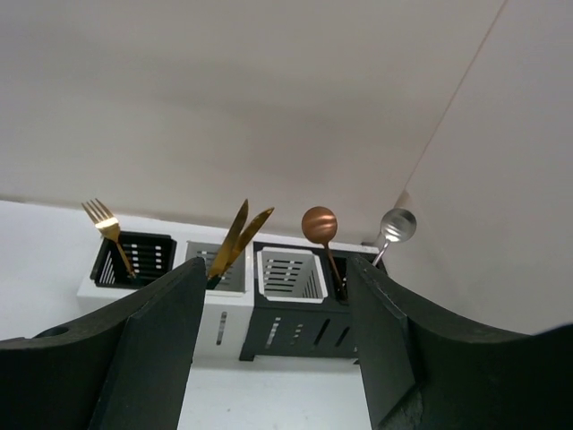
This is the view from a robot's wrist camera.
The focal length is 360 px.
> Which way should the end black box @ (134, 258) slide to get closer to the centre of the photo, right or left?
right
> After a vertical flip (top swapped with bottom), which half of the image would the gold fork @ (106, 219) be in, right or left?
left
